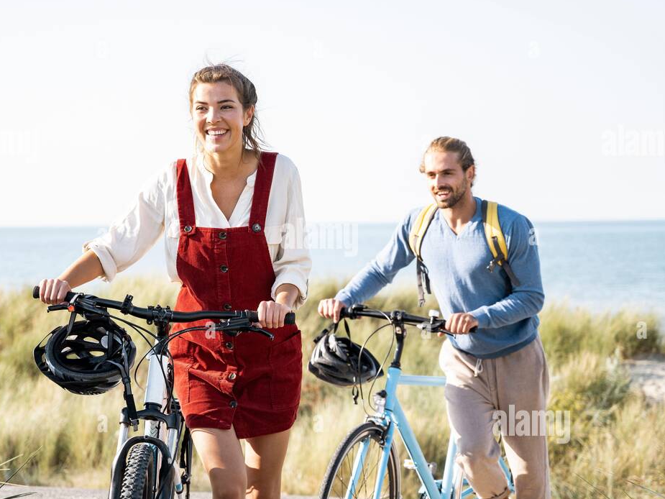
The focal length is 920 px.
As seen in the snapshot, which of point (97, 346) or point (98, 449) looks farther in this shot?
point (98, 449)

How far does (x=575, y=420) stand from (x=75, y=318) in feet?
19.8

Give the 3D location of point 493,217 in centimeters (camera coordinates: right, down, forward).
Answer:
(74, -15, 421)

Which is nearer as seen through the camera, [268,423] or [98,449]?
[268,423]

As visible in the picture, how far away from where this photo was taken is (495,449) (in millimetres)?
4272

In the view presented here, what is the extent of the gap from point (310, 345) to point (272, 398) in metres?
6.13

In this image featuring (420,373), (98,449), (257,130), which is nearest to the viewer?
(257,130)

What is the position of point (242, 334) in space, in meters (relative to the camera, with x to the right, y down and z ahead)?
(-0.34, 0.32, 3.42)

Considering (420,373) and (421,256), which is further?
(420,373)

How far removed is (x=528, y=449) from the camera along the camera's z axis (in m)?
4.23

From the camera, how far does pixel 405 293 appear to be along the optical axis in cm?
1314

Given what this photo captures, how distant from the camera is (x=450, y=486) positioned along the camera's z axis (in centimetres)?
459

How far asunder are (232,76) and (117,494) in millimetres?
1637

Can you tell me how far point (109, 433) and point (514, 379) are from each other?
475 centimetres

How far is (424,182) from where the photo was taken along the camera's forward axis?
4567 mm

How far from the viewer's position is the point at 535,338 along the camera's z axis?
4346 millimetres

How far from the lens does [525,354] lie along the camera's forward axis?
4.26 metres

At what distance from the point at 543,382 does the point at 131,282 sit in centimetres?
1032

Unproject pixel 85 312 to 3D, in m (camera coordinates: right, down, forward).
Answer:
(-0.81, 0.21, 3.01)

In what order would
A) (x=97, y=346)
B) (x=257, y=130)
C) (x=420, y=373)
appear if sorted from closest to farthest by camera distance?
(x=97, y=346)
(x=257, y=130)
(x=420, y=373)

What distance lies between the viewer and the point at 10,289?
13.8 meters

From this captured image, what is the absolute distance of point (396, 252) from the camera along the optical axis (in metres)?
4.50

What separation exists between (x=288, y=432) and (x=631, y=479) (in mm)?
4295
